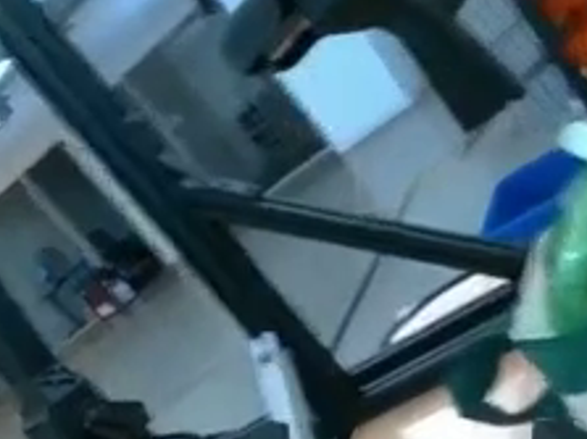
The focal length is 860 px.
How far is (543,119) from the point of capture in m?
2.76

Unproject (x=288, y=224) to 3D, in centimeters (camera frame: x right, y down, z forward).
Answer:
(-0.3, 0.5, 61.7)

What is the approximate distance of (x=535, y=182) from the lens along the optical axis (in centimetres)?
238.2

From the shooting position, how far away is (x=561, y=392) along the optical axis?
25.7 cm

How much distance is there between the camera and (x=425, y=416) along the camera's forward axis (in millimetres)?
609

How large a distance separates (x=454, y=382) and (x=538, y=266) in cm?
5.3

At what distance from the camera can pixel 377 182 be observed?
467.9 centimetres

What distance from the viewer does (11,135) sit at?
4.94 m

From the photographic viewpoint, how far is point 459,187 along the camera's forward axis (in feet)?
12.86

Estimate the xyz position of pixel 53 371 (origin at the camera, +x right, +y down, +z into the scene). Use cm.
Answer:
(-21.5, 13.8, 76.2)

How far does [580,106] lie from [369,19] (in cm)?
242.6

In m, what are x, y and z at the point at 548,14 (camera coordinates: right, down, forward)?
(0.726, -0.576, 2.453)

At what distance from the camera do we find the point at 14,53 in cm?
62.4

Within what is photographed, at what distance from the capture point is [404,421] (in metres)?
0.63
